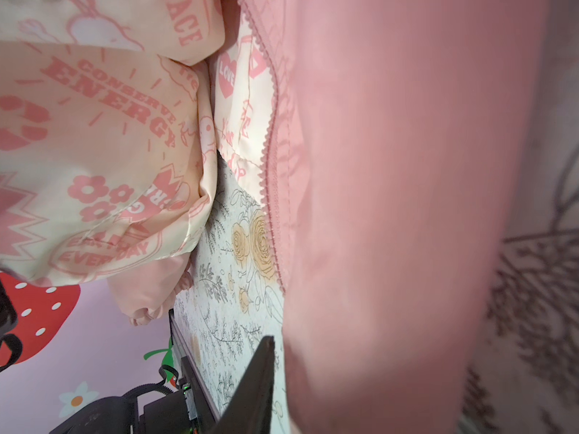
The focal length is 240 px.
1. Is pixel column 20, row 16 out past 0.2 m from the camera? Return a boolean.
false
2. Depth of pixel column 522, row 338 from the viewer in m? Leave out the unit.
0.047
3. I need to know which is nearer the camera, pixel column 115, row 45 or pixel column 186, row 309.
pixel column 115, row 45
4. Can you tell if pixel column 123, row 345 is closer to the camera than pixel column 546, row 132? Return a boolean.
false
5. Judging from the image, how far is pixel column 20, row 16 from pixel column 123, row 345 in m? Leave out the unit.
0.659
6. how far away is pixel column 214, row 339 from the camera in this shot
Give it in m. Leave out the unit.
0.266
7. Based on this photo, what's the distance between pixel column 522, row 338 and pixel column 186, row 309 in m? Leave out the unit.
0.435
